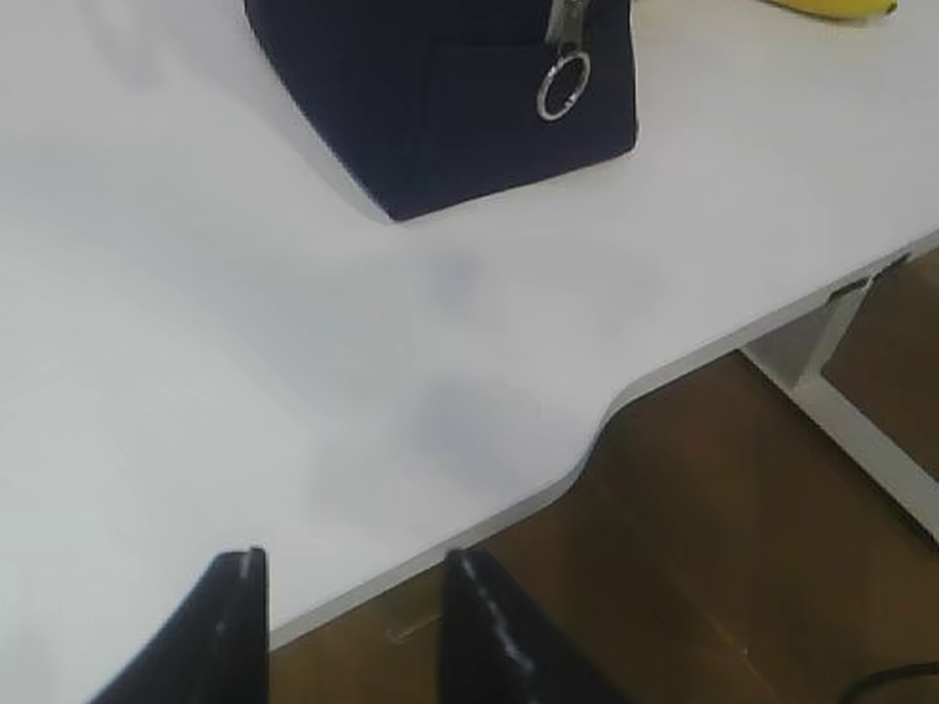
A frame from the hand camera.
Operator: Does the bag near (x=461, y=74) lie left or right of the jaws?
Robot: Right
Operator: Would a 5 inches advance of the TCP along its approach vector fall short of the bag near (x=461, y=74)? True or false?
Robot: True
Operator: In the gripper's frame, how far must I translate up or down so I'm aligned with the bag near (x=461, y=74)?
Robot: Up 1.9 inches
